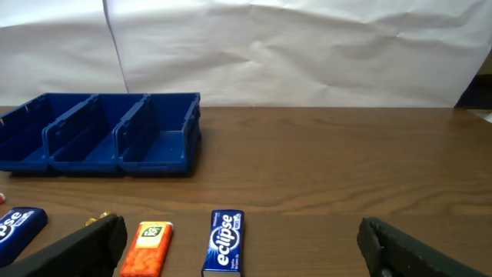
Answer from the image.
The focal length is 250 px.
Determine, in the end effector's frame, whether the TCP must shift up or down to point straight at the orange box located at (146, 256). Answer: down
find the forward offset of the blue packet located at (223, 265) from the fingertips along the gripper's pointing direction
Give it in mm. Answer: approximately 81 millimeters
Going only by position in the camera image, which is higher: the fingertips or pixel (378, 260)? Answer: the fingertips
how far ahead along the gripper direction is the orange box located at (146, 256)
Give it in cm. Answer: approximately 9.3 centimeters
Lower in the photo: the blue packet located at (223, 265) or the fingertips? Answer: the blue packet located at (223, 265)
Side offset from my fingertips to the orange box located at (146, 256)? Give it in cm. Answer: left 10.2 centimeters
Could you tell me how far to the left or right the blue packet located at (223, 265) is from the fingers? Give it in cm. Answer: left 2.2 centimeters
